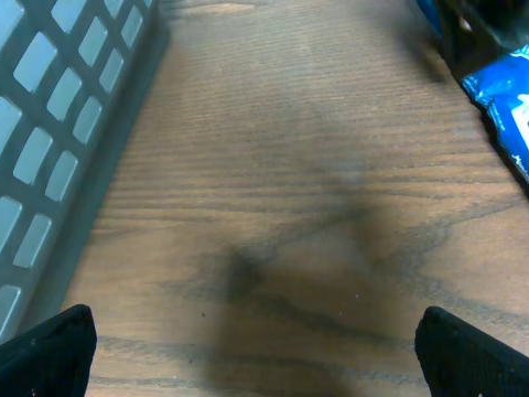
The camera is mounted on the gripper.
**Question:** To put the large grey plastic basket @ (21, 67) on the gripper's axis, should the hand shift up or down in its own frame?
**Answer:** up

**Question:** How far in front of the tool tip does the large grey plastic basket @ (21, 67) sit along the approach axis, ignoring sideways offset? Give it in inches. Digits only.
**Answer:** 3.4

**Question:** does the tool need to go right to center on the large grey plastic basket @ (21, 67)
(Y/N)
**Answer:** N.

